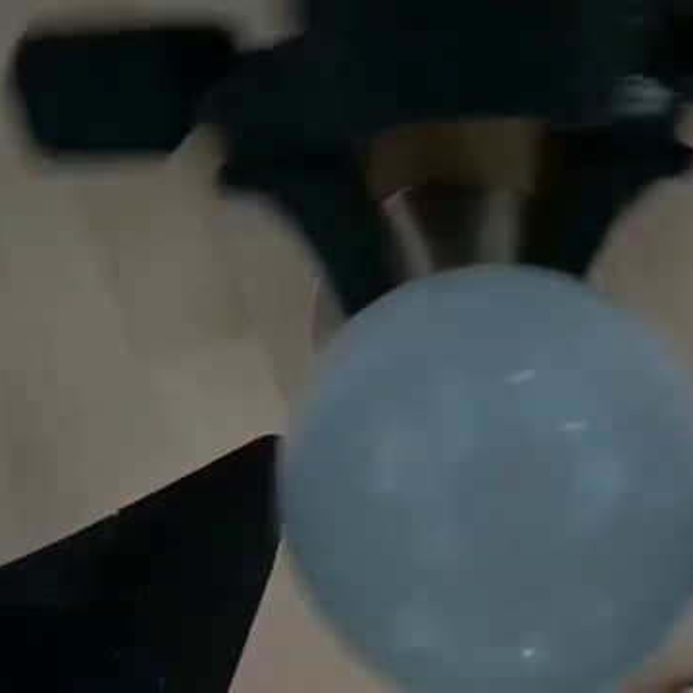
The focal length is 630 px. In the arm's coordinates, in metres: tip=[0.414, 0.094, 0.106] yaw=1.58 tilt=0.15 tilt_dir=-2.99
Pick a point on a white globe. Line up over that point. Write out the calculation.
White globe: at (501, 480)
Going straight down, the gripper lands at: (491, 456)
Error right in the image ≈ -0.001 m
Error up in the image ≈ 0.005 m, after correcting for the viewing angle (in raw pixels, the point is below the landing spot)
Image right, in the arm's axes = (cos(yaw), sin(yaw)) = (cos(1.58), sin(1.58)) = (-0.009, 1.000)
Image up, in the arm's axes = (-sin(yaw), cos(yaw)) = (-1.000, -0.009)
Move = error right * image right + error up * image up = -0.001 * (-0.009, 1.000) + 0.005 * (-1.000, -0.009) = (-0.005, -0.001) m
New position = tip + move = (0.414, 0.094) + (-0.005, -0.001) = (0.409, 0.093) m
Distance to move = sqrt((-0.005)^2 + (-0.001)^2) = 0.005 m
Lined up to begin with (within 0.02 m)? 0.005 < 0.02, so yes
